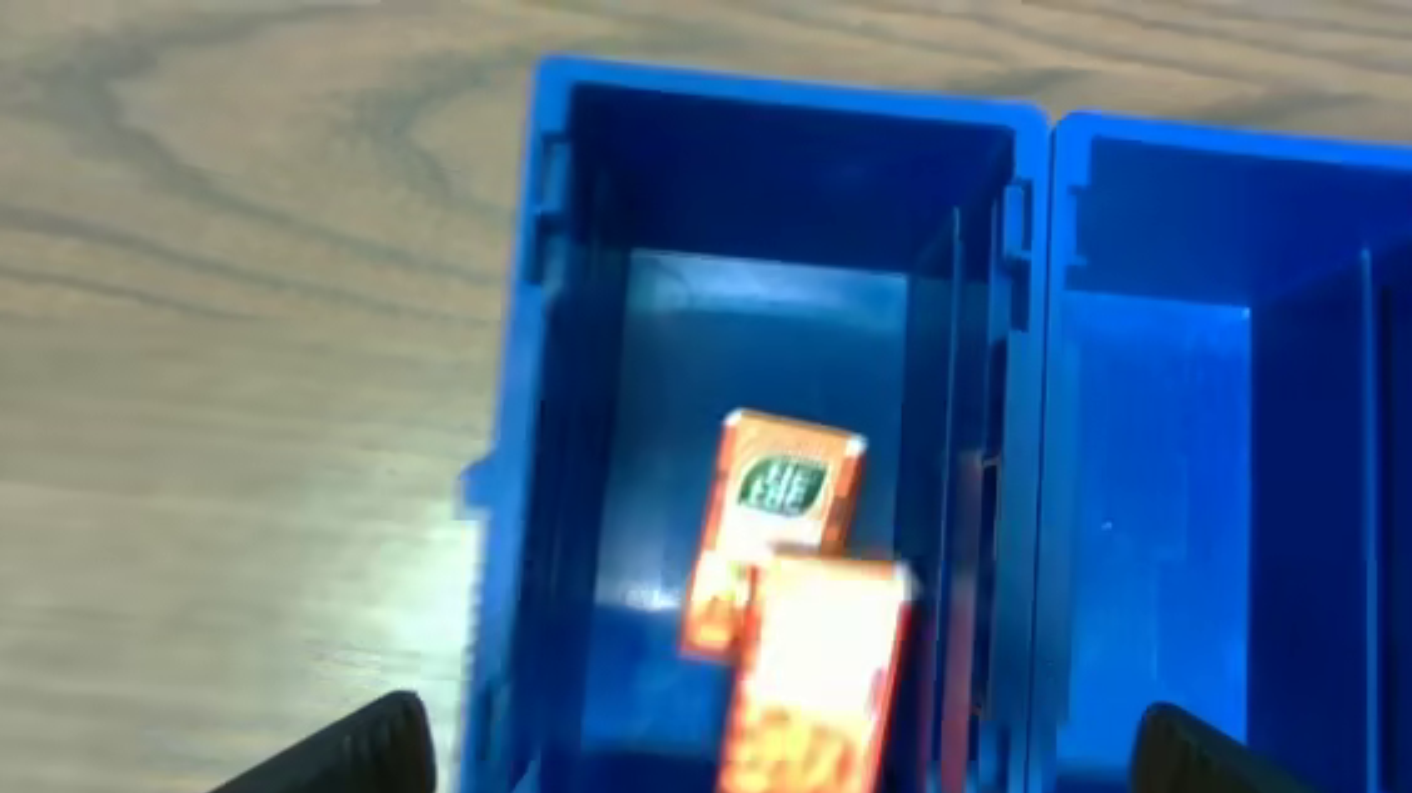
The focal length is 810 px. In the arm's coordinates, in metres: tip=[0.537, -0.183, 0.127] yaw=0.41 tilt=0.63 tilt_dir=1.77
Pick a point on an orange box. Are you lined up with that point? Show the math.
Orange box: at (827, 611)
Where the gripper would land, going straight down: (732, 673)
Offset right in the image ≈ 0.020 m
Offset up in the image ≈ 0.013 m
Image right, in the arm's axes = (cos(yaw), sin(yaw)) = (cos(0.41), sin(0.41)) = (0.917, 0.399)
Image up, in the arm's axes = (-sin(yaw), cos(yaw)) = (-0.399, 0.917)
Move = offset right × image right + offset up × image up = 0.020 × (0.917, 0.399) + 0.013 × (-0.399, 0.917) = (0.013, 0.020) m
Target = tip + move = (0.537, -0.183) + (0.013, 0.020) = (0.550, -0.163) m
Distance to move = √(0.013² + 0.020²) = 0.024 m
Lined up (within 0.02 m)? 0.024 ≥ 0.02, so no
